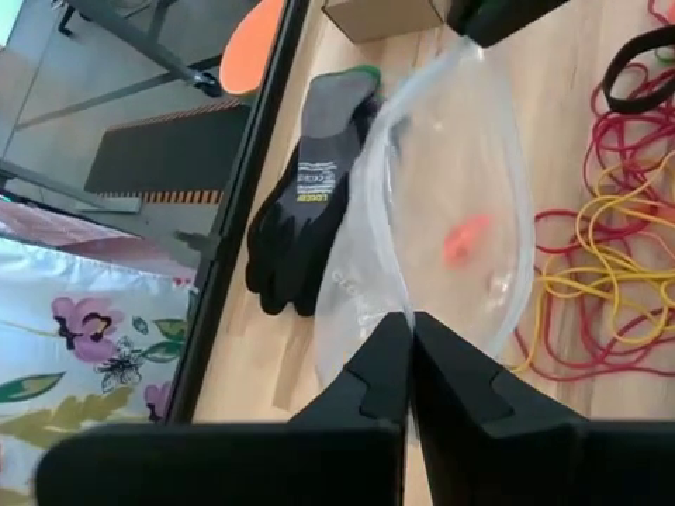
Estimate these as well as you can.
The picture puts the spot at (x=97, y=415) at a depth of 44.0 inches.
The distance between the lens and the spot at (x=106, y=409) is 44.6 inches.
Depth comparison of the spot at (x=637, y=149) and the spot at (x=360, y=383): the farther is the spot at (x=637, y=149).
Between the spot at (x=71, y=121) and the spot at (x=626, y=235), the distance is 150.7 inches.
